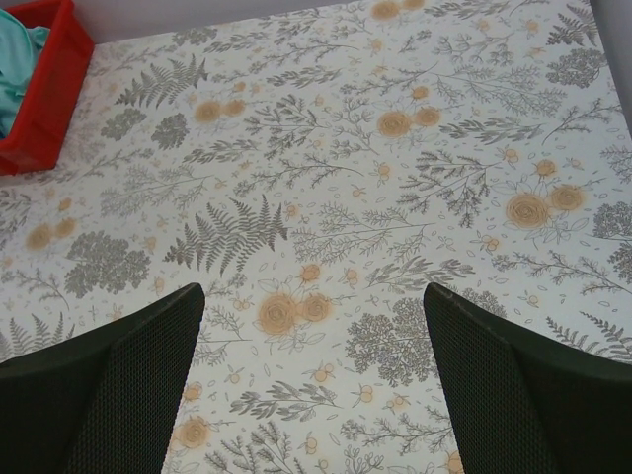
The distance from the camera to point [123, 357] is 3.5in.
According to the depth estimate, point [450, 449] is 13.0in from the camera.
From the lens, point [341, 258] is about 16.5in away.
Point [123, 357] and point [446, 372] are 3.7in apart.
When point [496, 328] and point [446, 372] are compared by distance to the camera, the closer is point [496, 328].
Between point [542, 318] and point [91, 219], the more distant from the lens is point [91, 219].
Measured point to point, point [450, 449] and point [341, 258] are 8.0in apart.
